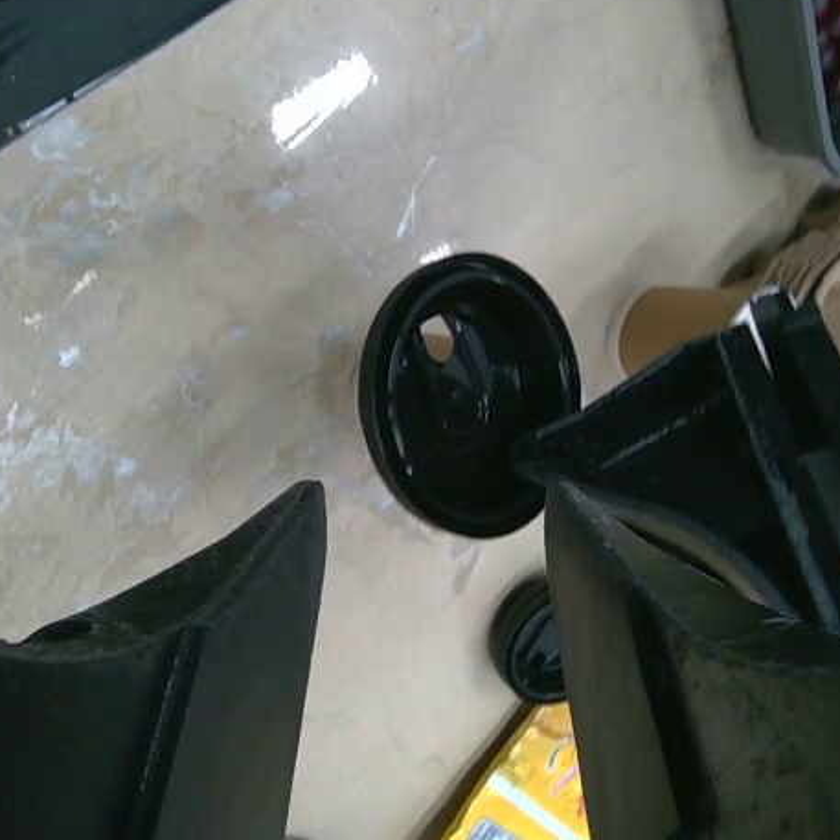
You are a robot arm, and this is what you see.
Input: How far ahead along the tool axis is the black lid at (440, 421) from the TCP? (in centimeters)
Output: 6.7
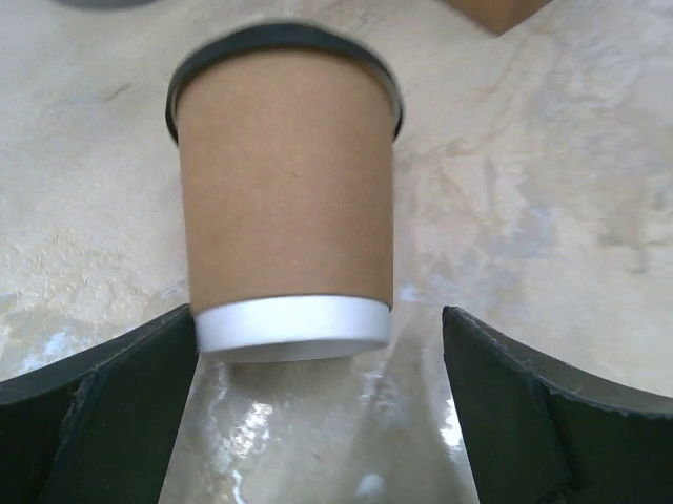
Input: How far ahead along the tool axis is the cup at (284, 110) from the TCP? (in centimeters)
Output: 3.0
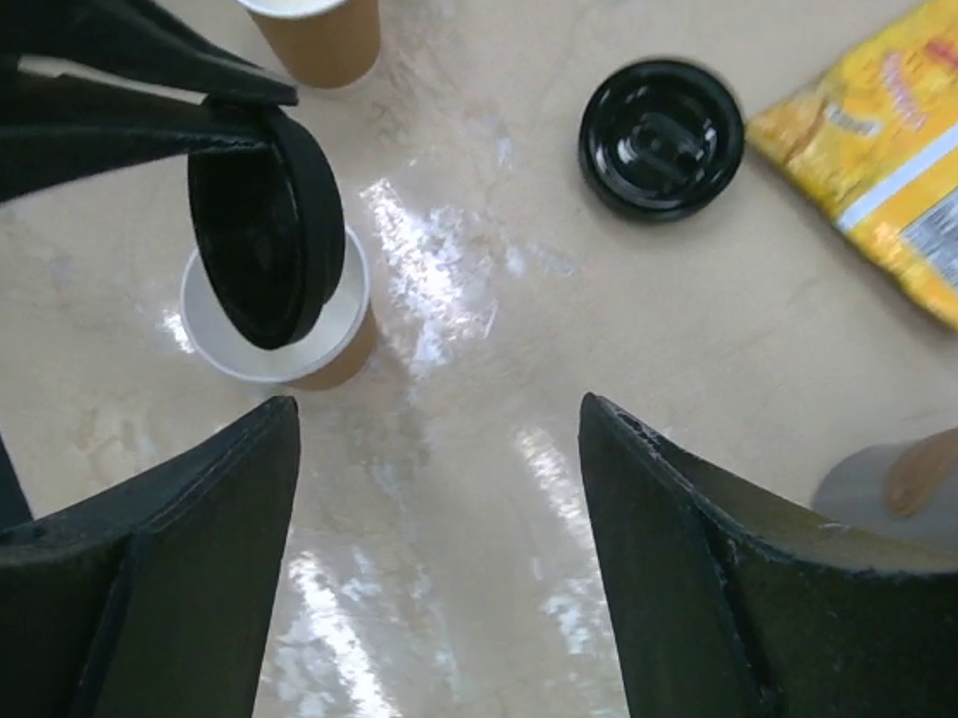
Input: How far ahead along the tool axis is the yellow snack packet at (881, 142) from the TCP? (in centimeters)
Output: 24.0
